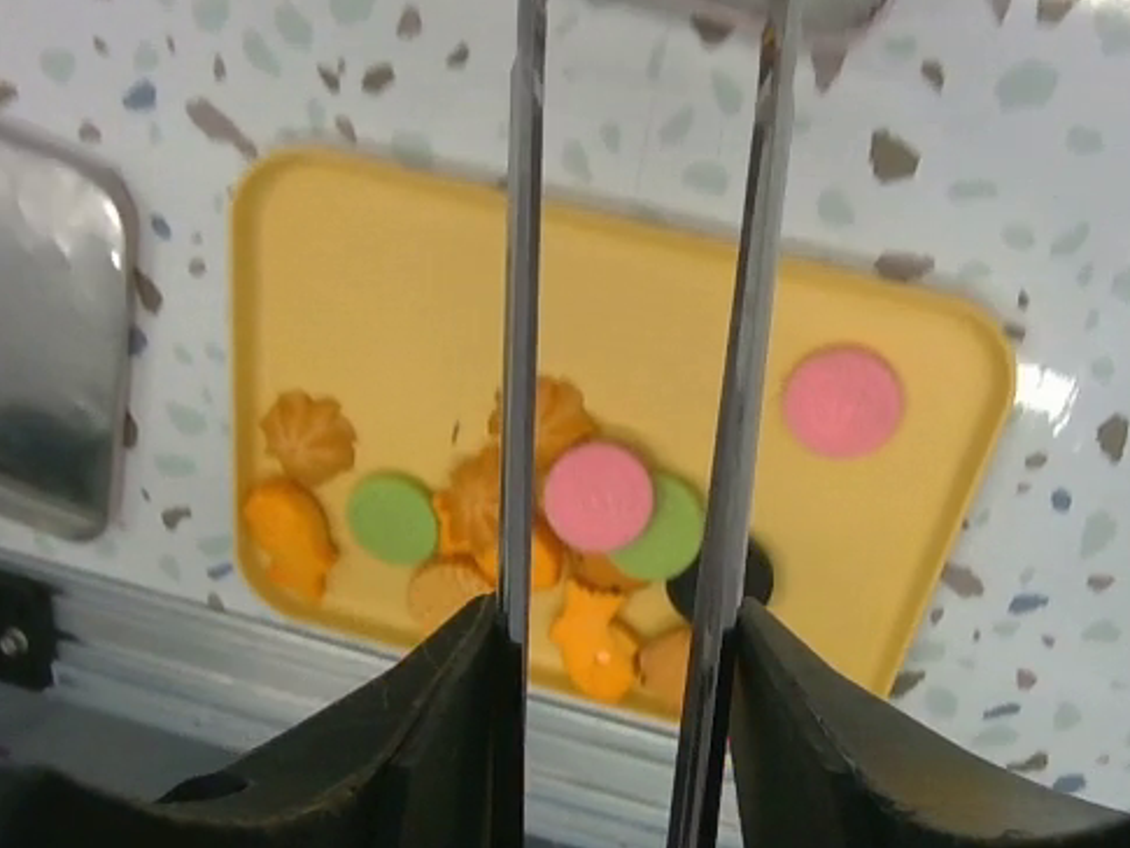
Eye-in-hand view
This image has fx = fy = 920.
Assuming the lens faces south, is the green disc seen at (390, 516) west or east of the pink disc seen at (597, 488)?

East.

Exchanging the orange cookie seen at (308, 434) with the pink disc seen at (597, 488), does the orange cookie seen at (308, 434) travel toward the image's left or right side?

Right.

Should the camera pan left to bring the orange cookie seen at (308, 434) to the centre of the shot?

Yes.

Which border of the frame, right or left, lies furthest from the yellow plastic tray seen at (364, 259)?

Right.

